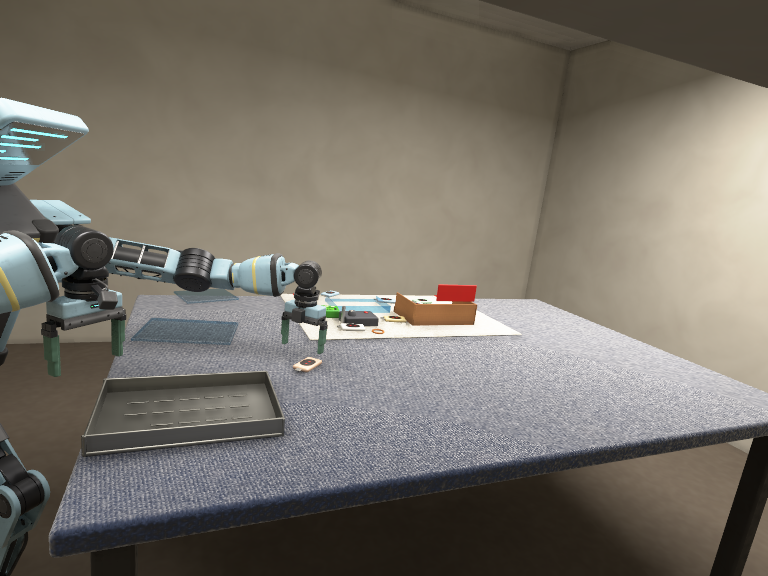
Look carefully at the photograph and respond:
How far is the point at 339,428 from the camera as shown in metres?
1.100

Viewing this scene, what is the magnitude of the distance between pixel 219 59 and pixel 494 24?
2.113 metres

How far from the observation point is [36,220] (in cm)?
102.7

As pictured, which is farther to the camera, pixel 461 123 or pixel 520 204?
pixel 520 204

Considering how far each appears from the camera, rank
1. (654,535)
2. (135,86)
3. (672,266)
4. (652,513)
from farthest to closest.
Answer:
1. (672,266)
2. (135,86)
3. (652,513)
4. (654,535)

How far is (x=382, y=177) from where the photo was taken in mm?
3753

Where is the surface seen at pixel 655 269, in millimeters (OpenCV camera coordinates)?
(1923, -131, 3327)

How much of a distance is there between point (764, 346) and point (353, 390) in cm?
265.9

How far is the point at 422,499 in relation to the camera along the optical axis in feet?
6.650

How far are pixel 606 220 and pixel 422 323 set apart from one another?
248.3 cm

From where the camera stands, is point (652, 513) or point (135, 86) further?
point (135, 86)

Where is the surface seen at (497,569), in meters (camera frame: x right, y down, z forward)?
(0.410, 1.017, 1.696)

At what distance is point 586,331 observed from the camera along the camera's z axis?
7.178 ft

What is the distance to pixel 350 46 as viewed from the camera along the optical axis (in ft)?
11.202

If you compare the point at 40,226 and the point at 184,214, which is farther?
the point at 184,214

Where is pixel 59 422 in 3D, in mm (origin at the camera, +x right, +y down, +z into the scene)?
(-1574, 653, 2279)

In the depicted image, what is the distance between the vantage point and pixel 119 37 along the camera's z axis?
113.96 inches

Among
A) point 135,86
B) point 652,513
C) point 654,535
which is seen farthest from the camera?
point 135,86

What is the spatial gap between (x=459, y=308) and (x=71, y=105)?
8.855ft

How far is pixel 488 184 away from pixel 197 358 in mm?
3306

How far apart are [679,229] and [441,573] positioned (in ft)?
8.973

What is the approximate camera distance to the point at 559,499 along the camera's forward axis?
213.5 cm

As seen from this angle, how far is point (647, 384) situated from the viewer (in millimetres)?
1608
